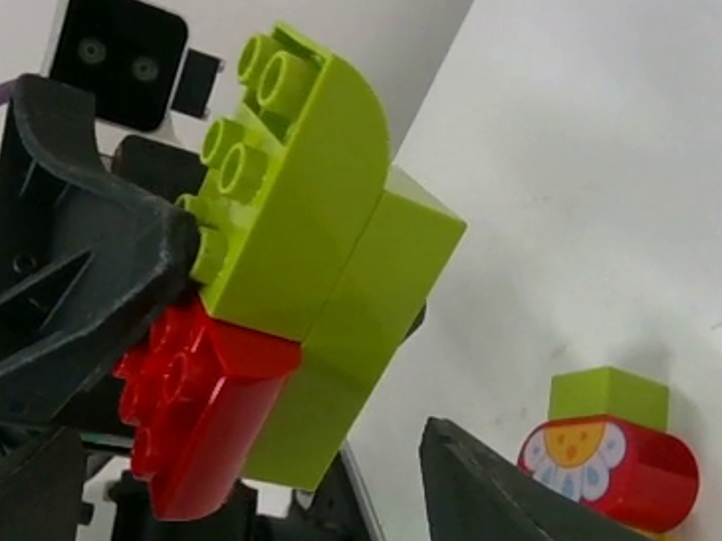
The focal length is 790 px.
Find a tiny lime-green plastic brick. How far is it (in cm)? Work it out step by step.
Location: (596, 391)
Endpoints: (550, 391), (666, 402)
Apparent span = √((666 - 550)² + (402 - 391)²) = 117 px
Physical span ≈ 4.3 cm
Depth = focal length × physical span / apparent span = 790 × 4.3 / 117 = 29.0 cm
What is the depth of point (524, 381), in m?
0.39
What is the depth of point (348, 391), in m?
0.15
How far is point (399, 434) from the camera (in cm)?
48.5
